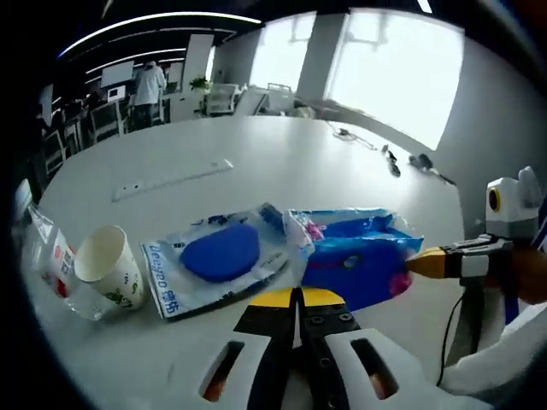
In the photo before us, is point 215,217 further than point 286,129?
No

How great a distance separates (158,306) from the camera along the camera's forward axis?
13.1 cm

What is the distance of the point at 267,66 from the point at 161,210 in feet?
13.526

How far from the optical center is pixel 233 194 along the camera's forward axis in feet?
1.076

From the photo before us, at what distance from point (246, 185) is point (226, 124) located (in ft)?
1.744

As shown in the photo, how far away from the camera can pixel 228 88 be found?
94.17 inches

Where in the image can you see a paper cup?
[107,266]

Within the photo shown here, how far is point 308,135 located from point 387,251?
739 mm

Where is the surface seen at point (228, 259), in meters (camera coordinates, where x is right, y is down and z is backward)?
(-0.076, 0.060, -0.208)

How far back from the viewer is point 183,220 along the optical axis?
9.81 inches

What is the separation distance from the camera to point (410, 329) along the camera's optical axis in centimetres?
17.1

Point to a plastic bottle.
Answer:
(51,256)

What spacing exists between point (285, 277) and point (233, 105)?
3.217 meters

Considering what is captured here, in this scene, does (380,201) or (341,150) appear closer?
(380,201)

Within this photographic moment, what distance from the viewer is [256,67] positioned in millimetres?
3197

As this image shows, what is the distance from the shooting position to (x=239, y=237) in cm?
24.0

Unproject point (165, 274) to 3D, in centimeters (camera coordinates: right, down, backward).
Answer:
(-14.8, 7.6, -16.7)

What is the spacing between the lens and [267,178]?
0.395m

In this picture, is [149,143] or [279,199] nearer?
[279,199]

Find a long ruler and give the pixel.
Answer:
(171,179)
